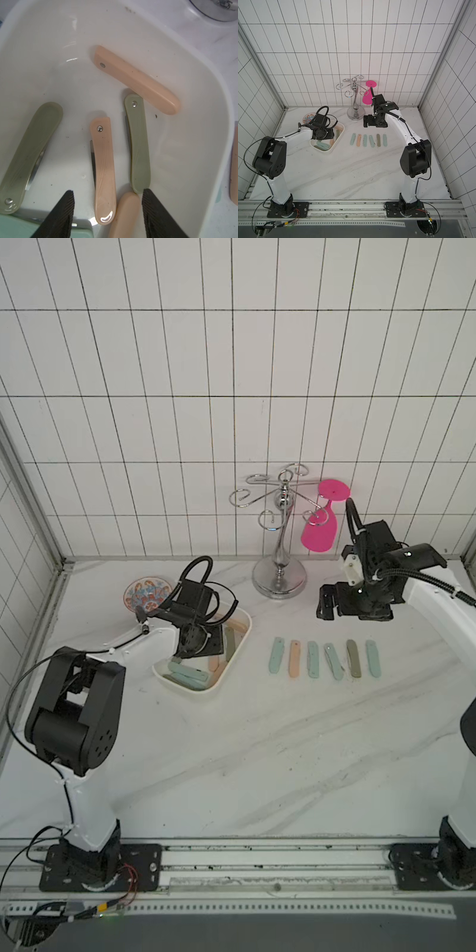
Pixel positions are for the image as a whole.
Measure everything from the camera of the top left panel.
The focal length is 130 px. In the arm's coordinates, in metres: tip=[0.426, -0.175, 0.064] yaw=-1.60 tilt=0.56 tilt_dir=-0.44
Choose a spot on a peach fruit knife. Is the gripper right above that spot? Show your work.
Peach fruit knife: pixel (103, 171)
Going straight down, the gripper lands at: (94, 176)
Gap right in the image ≈ 0.009 m
Gap up in the image ≈ 0.004 m
Image right, in the arm's axes = (cos(yaw), sin(yaw)) = (cos(-1.60), sin(-1.60)) = (-0.029, -1.000)
Image up, in the arm's axes = (-sin(yaw), cos(yaw)) = (1.000, -0.029)
Move = gap right · image right + gap up · image up = 0.009 · (-0.029, -1.000) + 0.004 · (1.000, -0.029) = (0.004, -0.009) m
Goal = tip + move = (0.426, -0.175) + (0.004, -0.009) = (0.430, -0.184) m
Distance to move = √(0.004² + (-0.009)²) = 0.010 m
Lined up (within 0.02 m)? 0.010 < 0.02, so yes
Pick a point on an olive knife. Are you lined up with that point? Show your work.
Olive knife: pixel (138, 144)
Going straight down, the gripper lands at: (94, 176)
Gap right in the image ≈ 0.045 m
Gap up in the image ≈ 0.028 m
Image right, in the arm's axes = (cos(yaw), sin(yaw)) = (cos(-1.60), sin(-1.60)) = (-0.029, -1.000)
Image up, in the arm's axes = (-sin(yaw), cos(yaw)) = (1.000, -0.029)
Move = gap right · image right + gap up · image up = 0.045 · (-0.029, -1.000) + 0.028 · (1.000, -0.029) = (0.027, -0.046) m
Goal = tip + move = (0.426, -0.175) + (0.027, -0.046) = (0.453, -0.221) m
Distance to move = √(0.027² + (-0.046)²) = 0.053 m
Lined up (within 0.02 m)? 0.053 ≥ 0.02, so no
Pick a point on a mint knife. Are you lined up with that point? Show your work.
Mint knife: pixel (4, 225)
Going straight down, the gripper lands at: (94, 176)
Gap right in the image ≈ -0.075 m
Gap up in the image ≈ -0.031 m
Image right, in the arm's axes = (cos(yaw), sin(yaw)) = (cos(-1.60), sin(-1.60)) = (-0.029, -1.000)
Image up, in the arm's axes = (-sin(yaw), cos(yaw)) = (1.000, -0.029)
Move = gap right · image right + gap up · image up = -0.075 · (-0.029, -1.000) + (-0.031) · (1.000, -0.029) = (-0.029, 0.076) m
Goal = tip + move = (0.426, -0.175) + (-0.029, 0.076) = (0.397, -0.099) m
Distance to move = √((-0.029)² + 0.076²) = 0.081 m
Lined up (within 0.02 m)? 0.081 ≥ 0.02, so no
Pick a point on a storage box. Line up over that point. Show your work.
Storage box: pixel (211, 103)
Going straight down, the gripper lands at: (94, 176)
Gap right in the image ≈ 0.088 m
Gap up in the image ≈ 0.064 m
Image right, in the arm's axes = (cos(yaw), sin(yaw)) = (cos(-1.60), sin(-1.60)) = (-0.029, -1.000)
Image up, in the arm's axes = (-sin(yaw), cos(yaw)) = (1.000, -0.029)
Move = gap right · image right + gap up · image up = 0.088 · (-0.029, -1.000) + 0.064 · (1.000, -0.029) = (0.061, -0.090) m
Goal = tip + move = (0.426, -0.175) + (0.061, -0.090) = (0.487, -0.265) m
Distance to move = √(0.061² + (-0.090)²) = 0.109 m
Already lined up (within 0.02 m)? 0.109 ≥ 0.02, so no
